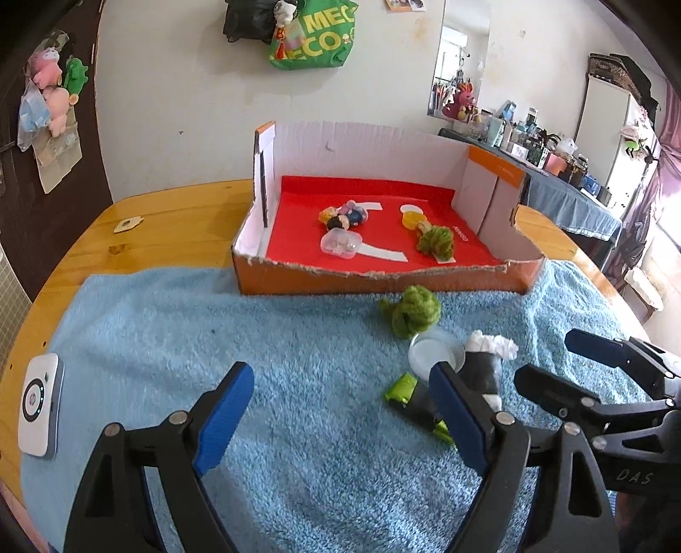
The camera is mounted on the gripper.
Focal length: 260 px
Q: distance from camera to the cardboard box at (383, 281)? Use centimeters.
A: 17.5 centimeters
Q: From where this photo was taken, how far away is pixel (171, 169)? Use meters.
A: 1.014 meters
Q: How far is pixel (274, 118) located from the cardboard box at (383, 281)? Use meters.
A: 1.180 meters
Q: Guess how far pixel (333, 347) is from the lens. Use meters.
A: 0.175 meters
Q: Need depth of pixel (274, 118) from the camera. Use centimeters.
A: 97.5 centimeters
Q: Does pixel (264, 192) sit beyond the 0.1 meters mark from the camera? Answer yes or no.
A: yes
